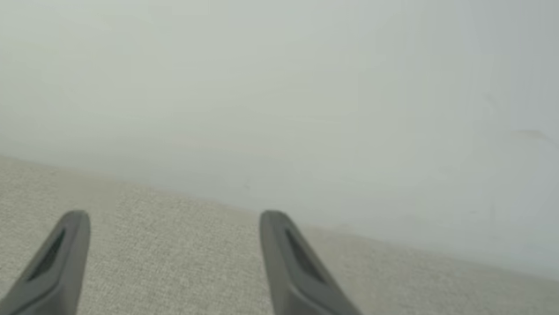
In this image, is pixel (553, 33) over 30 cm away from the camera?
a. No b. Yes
b

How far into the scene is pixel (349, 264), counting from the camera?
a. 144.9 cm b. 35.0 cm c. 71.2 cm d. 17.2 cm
b

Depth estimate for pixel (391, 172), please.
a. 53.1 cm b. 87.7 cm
a

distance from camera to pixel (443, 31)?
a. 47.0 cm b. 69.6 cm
a

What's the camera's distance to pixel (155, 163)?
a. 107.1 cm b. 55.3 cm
b

